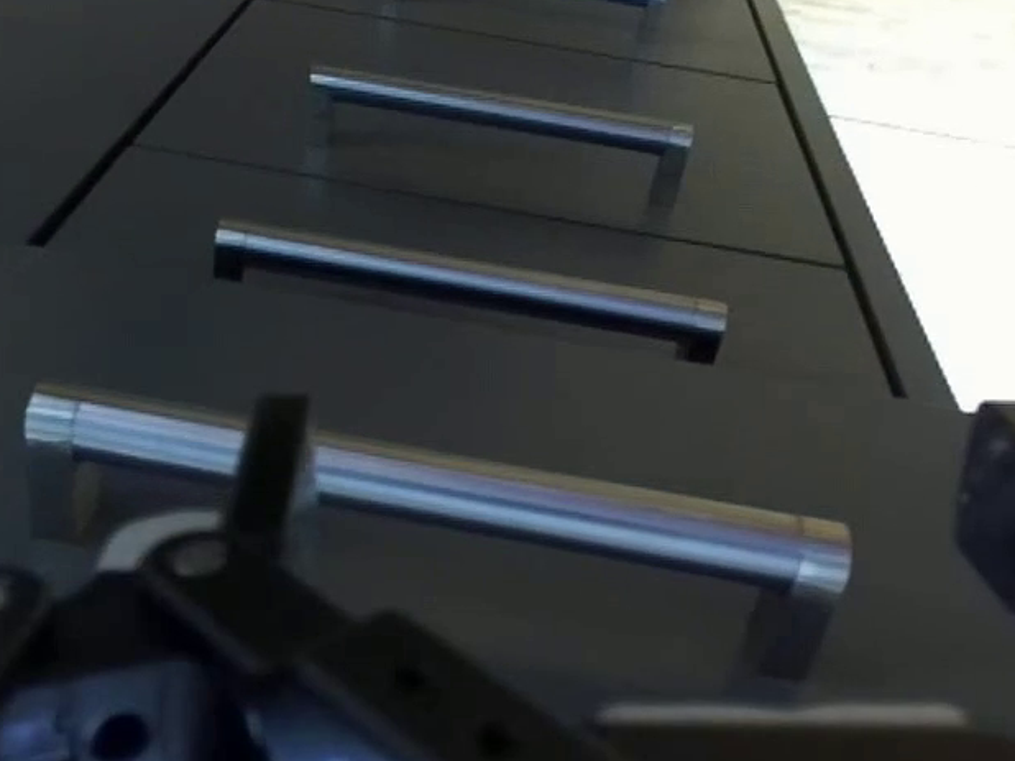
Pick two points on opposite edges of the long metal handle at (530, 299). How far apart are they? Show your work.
Real size ≈ 17.2 cm
Opposite edges: (215, 243), (722, 334)
Apparent size = sqrt((722 - 215)^2 + (334 - 243)^2) = 515 px
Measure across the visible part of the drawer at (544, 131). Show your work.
Real size ≈ 31.5 cm
Opposite edges: (194, 72), (810, 176)
Apparent size = sqrt((810 - 194)^2 + (176 - 72)^2) = 625 px
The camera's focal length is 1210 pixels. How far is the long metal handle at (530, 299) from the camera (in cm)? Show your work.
Depth = focal length * real size / apparent size = 1210 * 17.2 / 515 = 40.4 cm
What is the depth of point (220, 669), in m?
0.103
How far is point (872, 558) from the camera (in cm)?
31.5
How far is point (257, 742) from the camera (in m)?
0.099
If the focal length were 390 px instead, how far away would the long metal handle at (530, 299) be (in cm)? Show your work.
Depth = focal length * real size / apparent size = 390 * 17.2 / 515 = 13.0 cm
